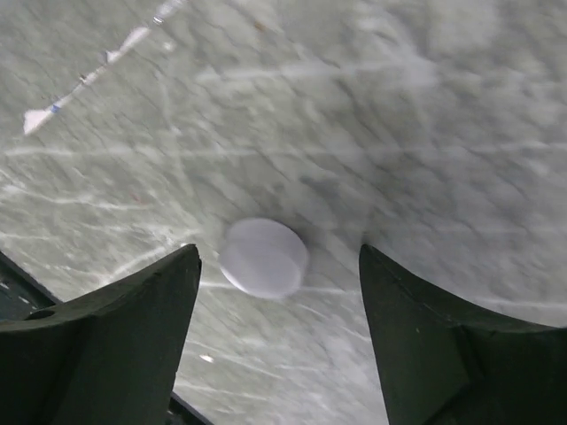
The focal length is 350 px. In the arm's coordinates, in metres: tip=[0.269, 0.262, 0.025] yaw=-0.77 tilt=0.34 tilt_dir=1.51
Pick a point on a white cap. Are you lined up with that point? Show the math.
White cap: pixel (262, 258)
Going straight down, the gripper lands at: (283, 239)
Gap right in the image: about -0.011 m
Gap up in the image: about -0.015 m
Image right, in the arm's axes = (cos(yaw), sin(yaw)) = (cos(-0.77), sin(-0.77)) = (0.718, -0.696)
Image up, in the arm's axes = (-sin(yaw), cos(yaw)) = (0.696, 0.718)
Move = gap right * image right + gap up * image up = -0.011 * (0.718, -0.696) + (-0.015) * (0.696, 0.718) = (-0.018, -0.003) m
Goal = tip + move = (0.269, 0.262) + (-0.018, -0.003) = (0.251, 0.259) m
Length of the move = sqrt((-0.018)^2 + (-0.003)^2) = 0.018 m
Lined up (within 0.02 m)? 0.018 < 0.02, so yes
